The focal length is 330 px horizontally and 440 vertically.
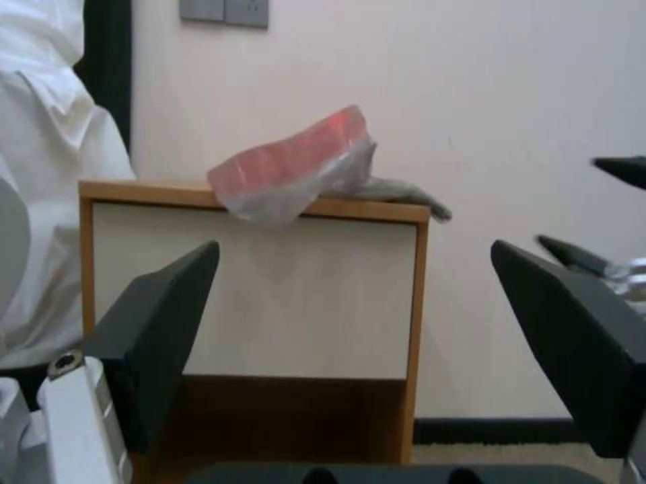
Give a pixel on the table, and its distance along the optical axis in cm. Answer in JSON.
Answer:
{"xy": [256, 289], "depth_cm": 37.5}

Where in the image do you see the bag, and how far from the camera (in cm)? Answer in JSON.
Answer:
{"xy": [296, 165], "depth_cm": 26.5}

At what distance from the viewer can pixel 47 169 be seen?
41.4 cm

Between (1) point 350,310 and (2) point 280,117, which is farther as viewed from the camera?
(2) point 280,117

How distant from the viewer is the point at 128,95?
64.2 centimetres

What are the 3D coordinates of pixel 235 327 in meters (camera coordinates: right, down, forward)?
(-0.101, 0.073, 0.379)

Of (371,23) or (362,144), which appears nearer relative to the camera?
(362,144)

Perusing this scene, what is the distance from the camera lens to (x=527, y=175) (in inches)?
29.36

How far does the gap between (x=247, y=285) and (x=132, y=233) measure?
130mm

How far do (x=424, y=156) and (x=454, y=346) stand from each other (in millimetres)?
341

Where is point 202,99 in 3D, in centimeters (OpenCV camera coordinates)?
(-24.8, -21.9, 66.9)

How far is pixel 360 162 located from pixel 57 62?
0.465 metres

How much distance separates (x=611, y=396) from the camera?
0.070m

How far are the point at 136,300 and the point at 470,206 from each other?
759 mm

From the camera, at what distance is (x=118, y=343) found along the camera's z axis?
2.85 inches

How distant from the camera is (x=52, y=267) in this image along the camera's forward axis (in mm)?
393

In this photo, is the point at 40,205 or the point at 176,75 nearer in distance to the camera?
the point at 40,205

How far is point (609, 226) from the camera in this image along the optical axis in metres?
0.777

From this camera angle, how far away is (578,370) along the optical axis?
0.079m
